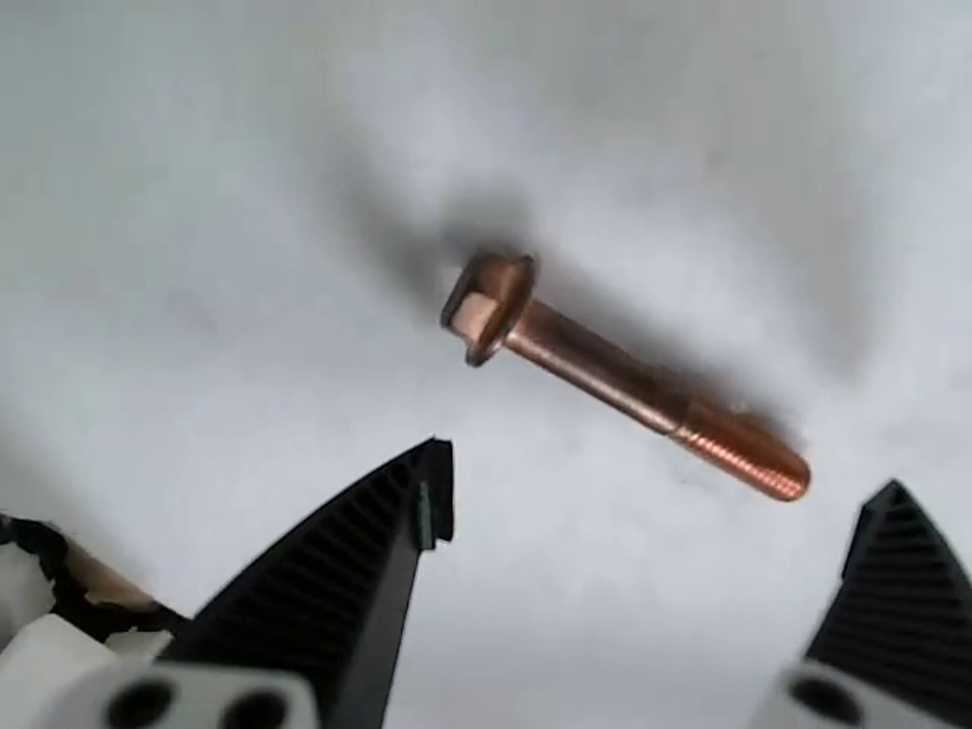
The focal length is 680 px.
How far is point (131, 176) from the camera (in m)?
0.137
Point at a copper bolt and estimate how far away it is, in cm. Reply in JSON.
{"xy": [623, 372], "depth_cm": 12.7}
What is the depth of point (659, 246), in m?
0.120
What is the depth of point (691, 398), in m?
0.131
